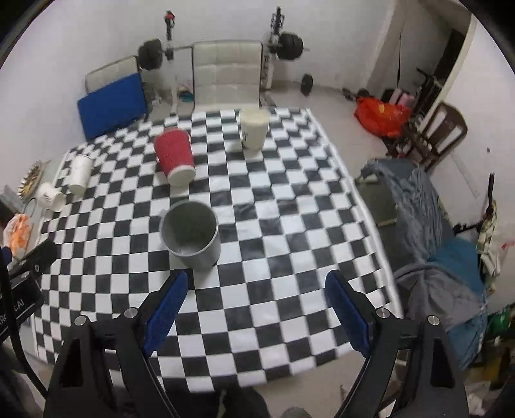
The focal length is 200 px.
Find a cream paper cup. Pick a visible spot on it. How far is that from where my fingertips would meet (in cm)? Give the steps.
Where the fingertips would meet: pixel (257, 273), depth: about 12.9 cm
Cream paper cup: pixel (253, 128), depth: about 39.8 cm
Ahead = object depth - fingertip depth = 39.8 - 12.9 = 26.9 cm
Right of the fingertips: about -0.6 cm
Down from the fingertips: about -23.1 cm
Straight-line distance = sqrt(ahead^2 + right^2 + down^2) = sqrt(26.9^2 + (-0.6)^2 + (-23.1)^2) = 35.5 cm
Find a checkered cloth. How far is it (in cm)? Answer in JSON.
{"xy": [290, 225], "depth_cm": 37.7}
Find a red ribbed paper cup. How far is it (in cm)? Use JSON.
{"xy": [174, 157], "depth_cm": 35.2}
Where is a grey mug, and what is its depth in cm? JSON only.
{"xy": [191, 235], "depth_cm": 31.2}
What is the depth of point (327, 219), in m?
0.39
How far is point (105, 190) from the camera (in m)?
0.38
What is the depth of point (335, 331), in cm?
28.8
